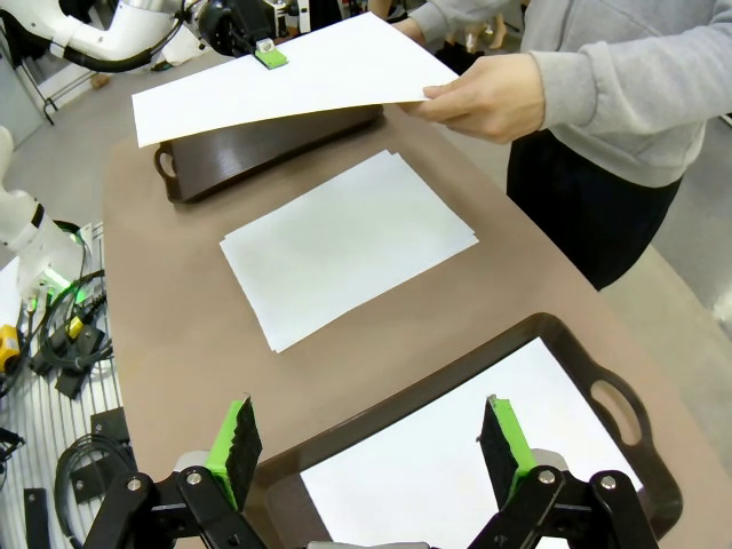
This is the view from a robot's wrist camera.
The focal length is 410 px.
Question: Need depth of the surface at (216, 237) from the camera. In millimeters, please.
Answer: 582mm

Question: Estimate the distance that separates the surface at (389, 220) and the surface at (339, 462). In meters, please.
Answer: 0.321m

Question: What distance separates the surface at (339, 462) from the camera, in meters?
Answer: 0.393m

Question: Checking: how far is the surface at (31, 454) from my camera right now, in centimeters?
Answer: 56.3cm

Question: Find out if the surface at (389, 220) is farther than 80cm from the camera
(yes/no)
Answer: no

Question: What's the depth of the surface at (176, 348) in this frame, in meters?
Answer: 0.492m

